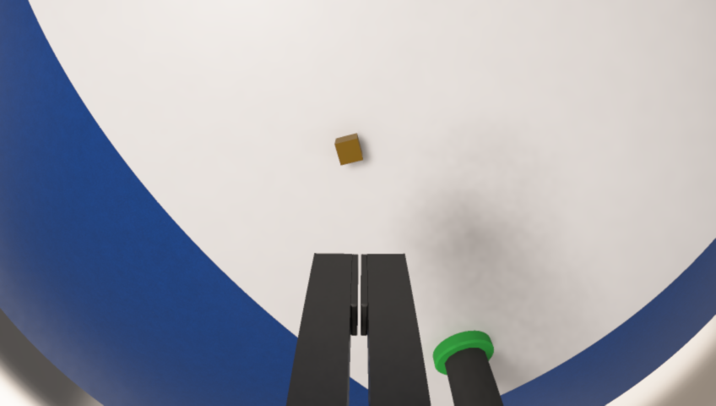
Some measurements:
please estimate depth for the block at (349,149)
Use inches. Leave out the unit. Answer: 10.0
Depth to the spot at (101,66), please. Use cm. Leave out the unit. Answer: 22.4
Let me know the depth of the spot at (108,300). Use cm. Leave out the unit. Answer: 142.2
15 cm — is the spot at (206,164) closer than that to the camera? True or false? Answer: False.
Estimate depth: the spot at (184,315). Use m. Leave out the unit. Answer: 1.431
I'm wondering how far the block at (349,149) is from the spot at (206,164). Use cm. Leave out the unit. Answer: 14.3
